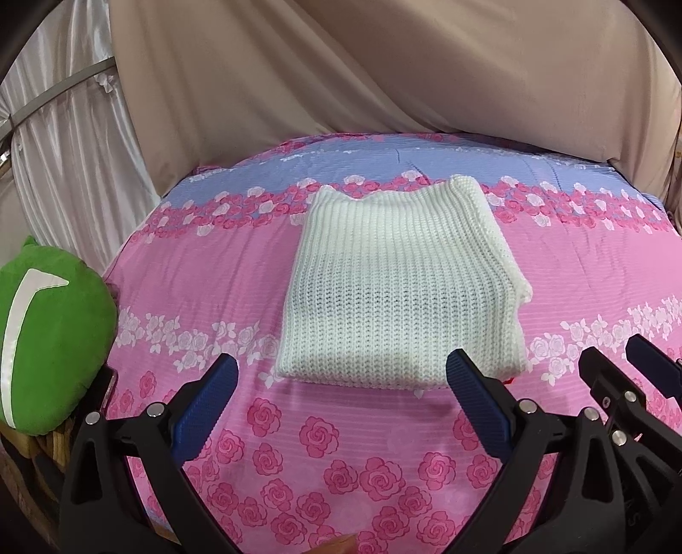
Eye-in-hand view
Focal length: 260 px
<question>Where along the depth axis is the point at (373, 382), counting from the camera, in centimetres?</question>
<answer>20.2 centimetres.</answer>
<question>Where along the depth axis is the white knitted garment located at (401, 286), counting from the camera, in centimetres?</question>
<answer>22.1 centimetres.</answer>
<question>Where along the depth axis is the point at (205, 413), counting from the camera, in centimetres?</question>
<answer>7.8 centimetres.</answer>
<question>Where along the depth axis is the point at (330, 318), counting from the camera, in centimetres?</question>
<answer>22.6 centimetres.</answer>
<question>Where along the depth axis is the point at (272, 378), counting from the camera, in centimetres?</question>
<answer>25.2 centimetres.</answer>
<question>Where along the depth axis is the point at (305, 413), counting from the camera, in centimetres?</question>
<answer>22.6 centimetres.</answer>
